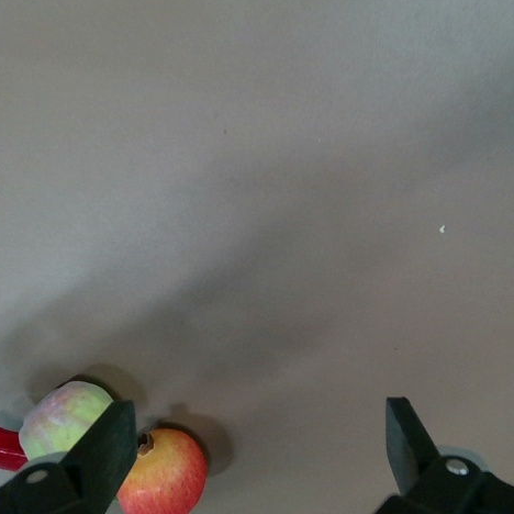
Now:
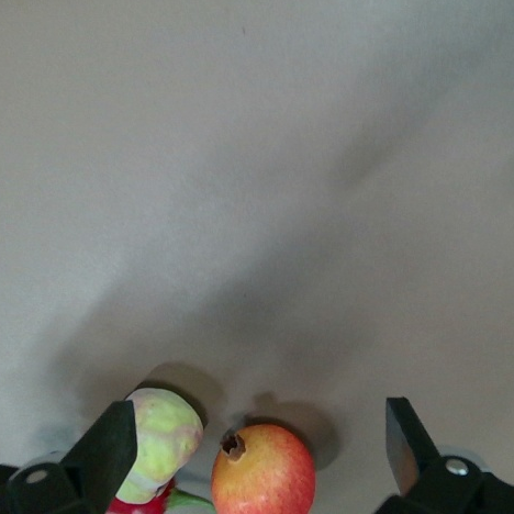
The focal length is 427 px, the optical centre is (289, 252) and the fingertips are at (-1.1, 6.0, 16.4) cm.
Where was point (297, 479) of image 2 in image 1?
[189, 478]
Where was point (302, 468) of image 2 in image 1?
[196, 470]
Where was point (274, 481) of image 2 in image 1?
[171, 476]
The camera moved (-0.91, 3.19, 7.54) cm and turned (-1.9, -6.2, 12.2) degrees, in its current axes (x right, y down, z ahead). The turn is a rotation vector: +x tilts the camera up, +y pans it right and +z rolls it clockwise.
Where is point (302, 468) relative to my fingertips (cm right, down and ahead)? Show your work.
Same point in image 1: (196, 470)
Lens distortion: small
Corrected for the turn = (196, 470) rotated by (1.9, 6.2, -12.2) degrees = (289, 460)
Disparity in x = 289 − 302 = -13 px
Pixels from centre = 289 − 289 = 0 px
Depth = (focal length × move right − pixels from centre × move ahead) ÷ disparity = (427 × (-0.91) − 0 × 7.54) ÷ (-13) = (-388.57 − 0) ÷ (-13) = -388.57 ÷ (-13) = 29.9 cm
Right of the camera ≈ 0.9 cm
Down from the camera ≈ 15.3 cm
From the fingertips = (right, down, depth) − fingertips = (0.9, 15.3, 29.9) − (-1.1, 6.0, 16.4) = (2.0, 9.3, 13.5) cm
Between the fingers? no
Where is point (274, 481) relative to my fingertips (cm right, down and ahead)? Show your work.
Same point in image 1: (171, 476)
Lens distortion: small, but the parallax is too slight for a reliable depth
Depth by eye ≈ 28.3 cm
Right of the camera = (x − centre x) × depth ÷ focal length = (274 − 289) × 28.3 ÷ 427 = -1.0 cm
Down from the camera = (y − centre y) × depth ÷ focal length = (481 − 252) × 28.3 ÷ 427 = 15.2 cm
From the fingertips = (right, down, depth) − fingertips = (-1.0, 15.2, 28.3) − (-1.1, 6.0, 16.4) = (0.1, 9.2, 11.9) cm
Between the fingers? no
